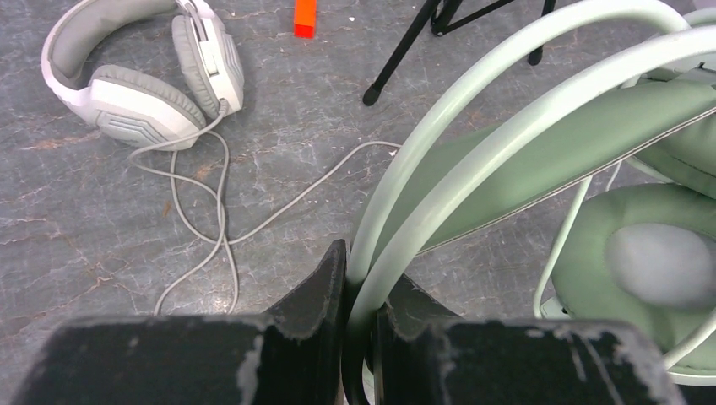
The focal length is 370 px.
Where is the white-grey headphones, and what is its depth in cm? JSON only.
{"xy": [138, 109], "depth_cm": 33.0}
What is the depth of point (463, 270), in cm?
45.3
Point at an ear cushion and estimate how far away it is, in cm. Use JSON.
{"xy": [112, 73], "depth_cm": 33.2}
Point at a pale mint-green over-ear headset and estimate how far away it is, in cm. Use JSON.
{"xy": [617, 114], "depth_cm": 10.7}
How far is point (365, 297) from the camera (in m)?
0.091
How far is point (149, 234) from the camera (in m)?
0.395
